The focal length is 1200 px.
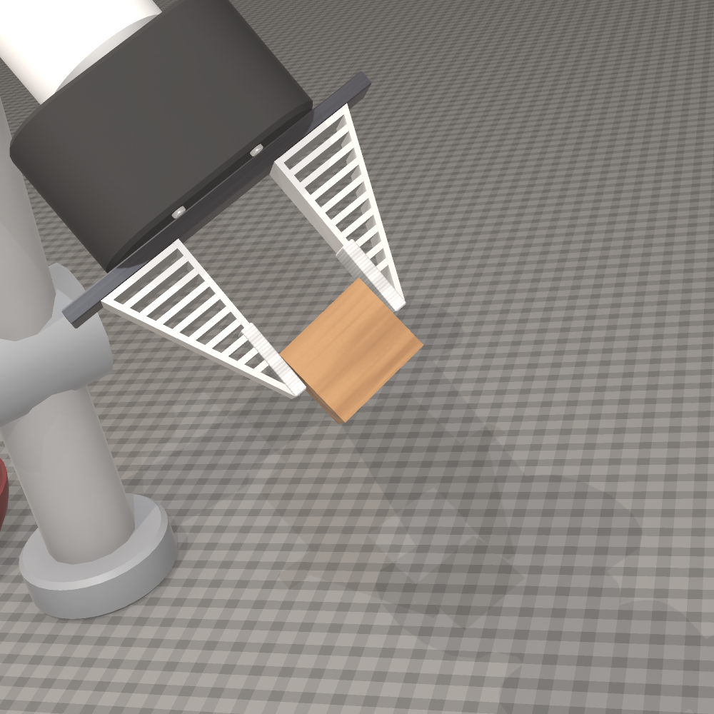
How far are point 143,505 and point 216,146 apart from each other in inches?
22.70

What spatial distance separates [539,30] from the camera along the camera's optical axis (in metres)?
2.04

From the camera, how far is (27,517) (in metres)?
1.02

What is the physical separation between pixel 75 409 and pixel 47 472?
4.9 cm

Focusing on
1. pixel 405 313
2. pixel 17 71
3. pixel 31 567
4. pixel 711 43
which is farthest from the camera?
pixel 711 43

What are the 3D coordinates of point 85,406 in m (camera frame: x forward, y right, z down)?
(0.848, -0.191, 0.035)

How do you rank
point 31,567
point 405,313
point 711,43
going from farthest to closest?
point 711,43 > point 405,313 > point 31,567

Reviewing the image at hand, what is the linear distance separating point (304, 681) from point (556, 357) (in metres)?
0.42

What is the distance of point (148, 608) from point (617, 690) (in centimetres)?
34.6

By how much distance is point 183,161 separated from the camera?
397 mm

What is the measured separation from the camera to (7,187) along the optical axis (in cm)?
73.8

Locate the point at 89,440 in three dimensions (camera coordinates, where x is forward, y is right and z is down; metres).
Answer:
(0.851, -0.189, 0.059)

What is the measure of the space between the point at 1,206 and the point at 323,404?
1.281 ft

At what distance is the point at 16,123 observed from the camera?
220.4cm

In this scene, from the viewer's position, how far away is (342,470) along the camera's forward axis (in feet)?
3.22

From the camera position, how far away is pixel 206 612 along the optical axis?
858 millimetres

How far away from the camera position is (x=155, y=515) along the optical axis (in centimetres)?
91.7

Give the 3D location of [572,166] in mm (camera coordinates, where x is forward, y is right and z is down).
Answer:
(1462, 262, -231)

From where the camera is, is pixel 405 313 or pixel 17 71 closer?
pixel 17 71

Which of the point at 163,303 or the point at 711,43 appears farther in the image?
the point at 711,43

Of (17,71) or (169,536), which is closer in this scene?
(17,71)

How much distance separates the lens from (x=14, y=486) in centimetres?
106.6

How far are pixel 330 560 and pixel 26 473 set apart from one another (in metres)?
0.23
